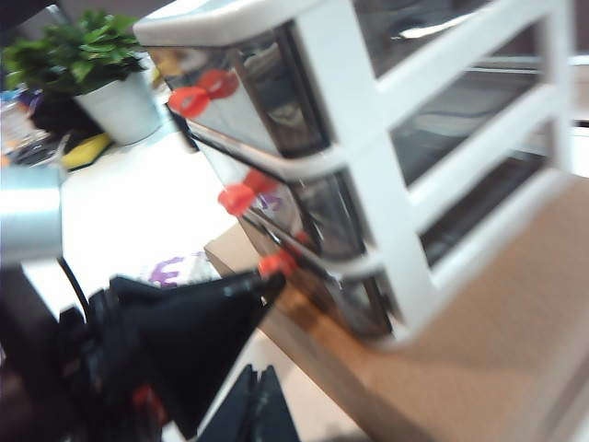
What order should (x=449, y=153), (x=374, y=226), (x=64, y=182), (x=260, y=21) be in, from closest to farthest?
(x=260, y=21) < (x=374, y=226) < (x=449, y=153) < (x=64, y=182)

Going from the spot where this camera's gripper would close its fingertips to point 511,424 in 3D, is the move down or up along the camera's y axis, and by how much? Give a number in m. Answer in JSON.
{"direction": "down", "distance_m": 0.040}

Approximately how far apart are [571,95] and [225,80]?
0.570 ft

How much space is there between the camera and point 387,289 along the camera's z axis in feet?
0.583

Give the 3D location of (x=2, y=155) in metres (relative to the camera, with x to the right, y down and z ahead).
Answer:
(-0.821, -0.178, 1.158)

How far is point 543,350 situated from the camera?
0.566 ft

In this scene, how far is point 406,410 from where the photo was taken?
17.4cm

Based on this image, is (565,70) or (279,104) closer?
(279,104)

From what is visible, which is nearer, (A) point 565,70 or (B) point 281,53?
(B) point 281,53

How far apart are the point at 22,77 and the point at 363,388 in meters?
0.952

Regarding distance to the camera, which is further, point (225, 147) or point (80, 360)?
point (225, 147)

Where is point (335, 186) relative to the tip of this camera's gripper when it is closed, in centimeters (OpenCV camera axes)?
(2.2, -4.9, 5.2)

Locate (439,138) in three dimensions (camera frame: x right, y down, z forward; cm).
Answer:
(6.3, -3.6, 18.8)

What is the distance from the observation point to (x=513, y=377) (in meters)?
0.169

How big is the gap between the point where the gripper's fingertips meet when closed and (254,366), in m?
0.258

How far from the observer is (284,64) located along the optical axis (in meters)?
0.125

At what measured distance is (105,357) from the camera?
6.47 inches

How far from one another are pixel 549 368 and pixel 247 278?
0.137 metres

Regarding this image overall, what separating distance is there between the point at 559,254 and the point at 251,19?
0.181m

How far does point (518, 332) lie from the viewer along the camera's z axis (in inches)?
7.17

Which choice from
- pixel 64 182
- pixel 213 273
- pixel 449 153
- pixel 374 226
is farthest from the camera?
pixel 64 182

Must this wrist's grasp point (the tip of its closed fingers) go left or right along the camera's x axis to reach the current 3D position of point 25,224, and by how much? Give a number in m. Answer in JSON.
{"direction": "left", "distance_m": 0.081}

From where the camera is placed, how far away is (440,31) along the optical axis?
15.7cm

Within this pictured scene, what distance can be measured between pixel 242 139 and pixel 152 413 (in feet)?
0.393

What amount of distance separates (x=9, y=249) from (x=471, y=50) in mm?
179

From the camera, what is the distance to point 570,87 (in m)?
0.207

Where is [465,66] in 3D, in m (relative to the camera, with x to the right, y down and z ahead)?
(0.064, -0.059, 0.162)
